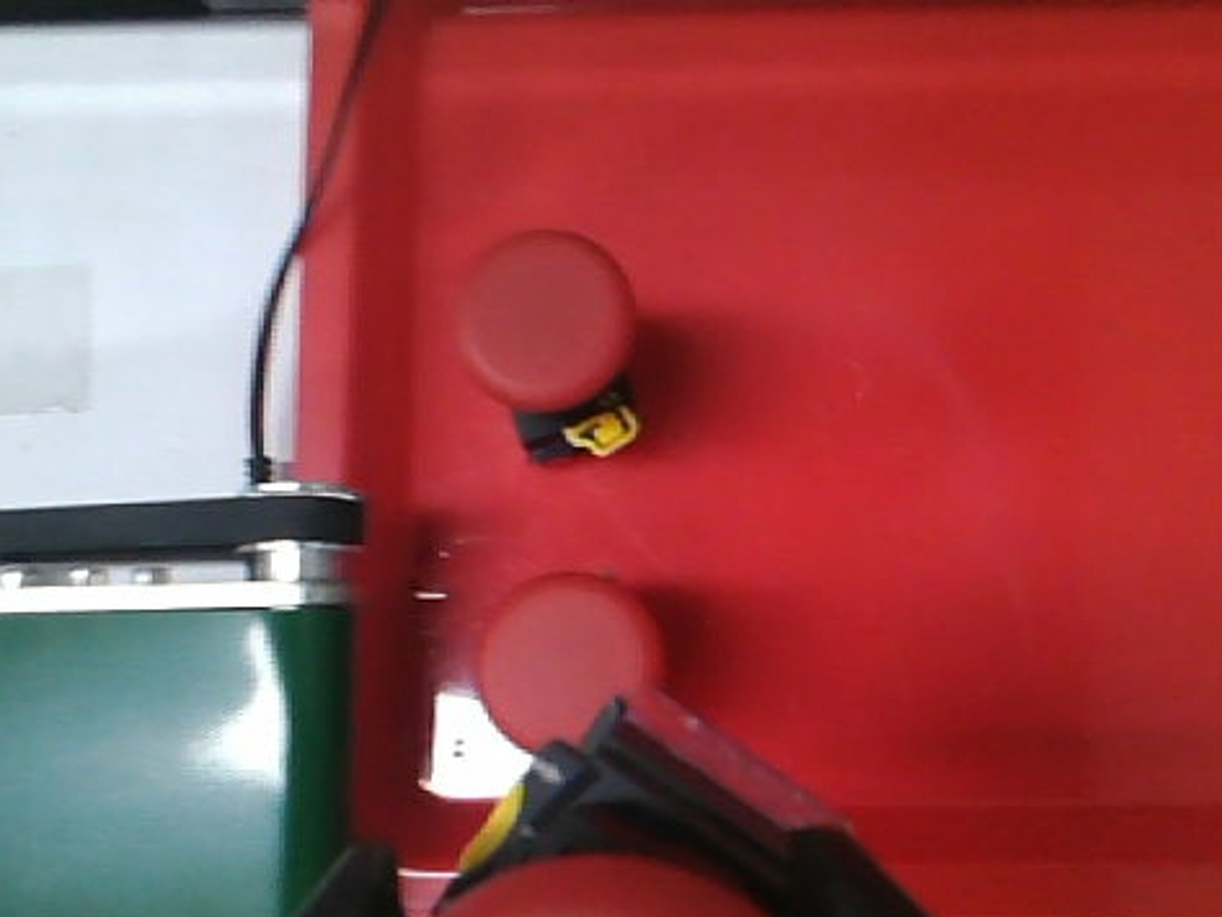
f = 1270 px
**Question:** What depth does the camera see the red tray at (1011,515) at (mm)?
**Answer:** 325 mm

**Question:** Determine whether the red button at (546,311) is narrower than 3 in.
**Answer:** Yes

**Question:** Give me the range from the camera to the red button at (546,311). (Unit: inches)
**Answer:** 10.5 in

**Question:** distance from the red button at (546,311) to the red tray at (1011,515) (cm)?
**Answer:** 13.6 cm

